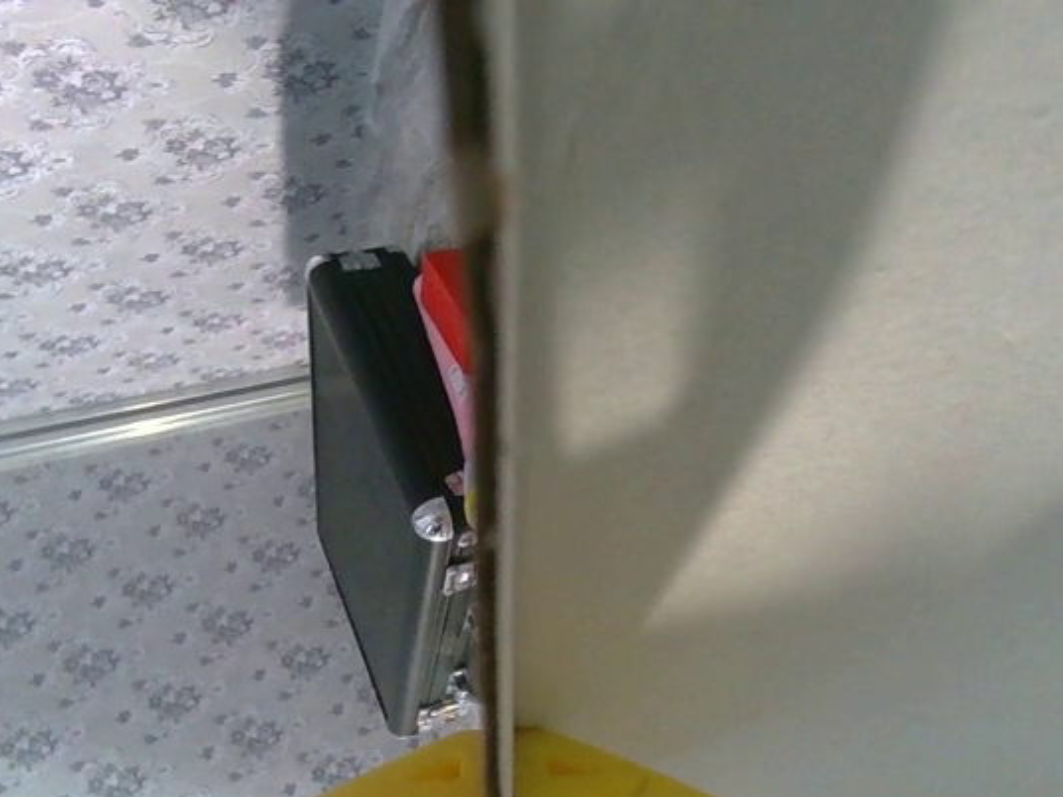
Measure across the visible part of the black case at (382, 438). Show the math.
Actual span ≈ 30.7 cm
Edges: (357, 253), (420, 715)
Span in pixels = √((420 - 357)² + (715 - 253)²) = 466 px
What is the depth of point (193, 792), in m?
0.735
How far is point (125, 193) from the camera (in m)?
0.541
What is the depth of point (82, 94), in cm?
45.5
